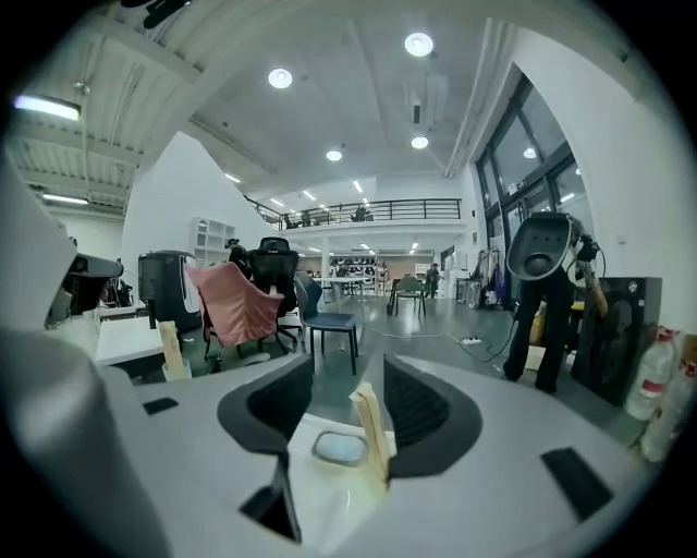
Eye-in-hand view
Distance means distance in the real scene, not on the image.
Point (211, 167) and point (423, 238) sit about 21.8 feet from each other.
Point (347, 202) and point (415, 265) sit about 13.4 feet from each other.
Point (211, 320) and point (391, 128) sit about 21.1 feet from each other.
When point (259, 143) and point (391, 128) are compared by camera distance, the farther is point (259, 143).
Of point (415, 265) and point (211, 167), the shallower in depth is point (211, 167).
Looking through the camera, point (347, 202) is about 23.3 feet away.
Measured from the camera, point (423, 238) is 18.7 feet away.
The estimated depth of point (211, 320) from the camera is 3.2 feet.
